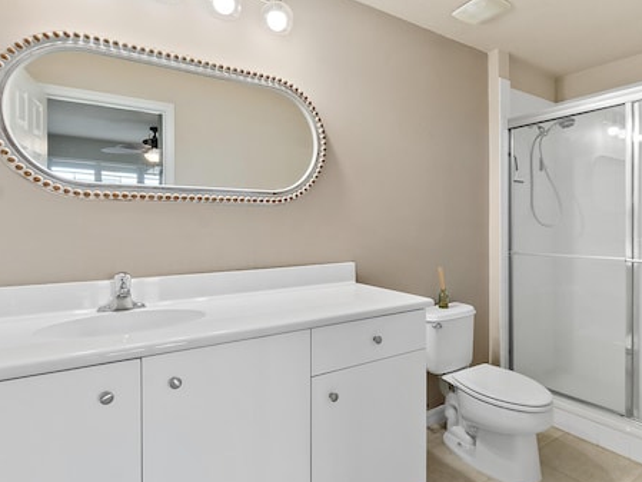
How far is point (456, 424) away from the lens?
1.98m

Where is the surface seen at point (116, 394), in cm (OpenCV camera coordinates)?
(-45, 34, 95)

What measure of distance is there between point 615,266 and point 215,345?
2172 mm

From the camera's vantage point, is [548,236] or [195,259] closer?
[195,259]

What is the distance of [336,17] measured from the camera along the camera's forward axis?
183 cm

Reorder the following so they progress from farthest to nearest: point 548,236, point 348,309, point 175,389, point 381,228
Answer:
point 548,236
point 381,228
point 348,309
point 175,389

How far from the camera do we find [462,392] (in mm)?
1807

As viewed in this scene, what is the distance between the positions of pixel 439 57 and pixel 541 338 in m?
1.82

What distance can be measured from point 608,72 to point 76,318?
3.23m

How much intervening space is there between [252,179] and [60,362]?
0.93 metres

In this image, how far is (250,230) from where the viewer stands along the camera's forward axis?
165cm

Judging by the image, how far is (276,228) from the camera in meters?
1.70

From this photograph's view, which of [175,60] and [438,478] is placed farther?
[438,478]

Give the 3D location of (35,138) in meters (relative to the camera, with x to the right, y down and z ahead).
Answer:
(-0.86, -0.32, 1.31)

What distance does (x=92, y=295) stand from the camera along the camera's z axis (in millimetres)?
1365

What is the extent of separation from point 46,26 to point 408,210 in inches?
62.6

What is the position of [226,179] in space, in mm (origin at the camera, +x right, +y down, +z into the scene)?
(-355, -239, 1579)

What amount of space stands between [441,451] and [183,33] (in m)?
2.18

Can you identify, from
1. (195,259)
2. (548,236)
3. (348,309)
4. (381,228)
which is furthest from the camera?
(548,236)

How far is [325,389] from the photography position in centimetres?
121

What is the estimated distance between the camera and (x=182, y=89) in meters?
1.51

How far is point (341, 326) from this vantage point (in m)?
1.23

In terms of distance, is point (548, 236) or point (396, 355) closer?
point (396, 355)
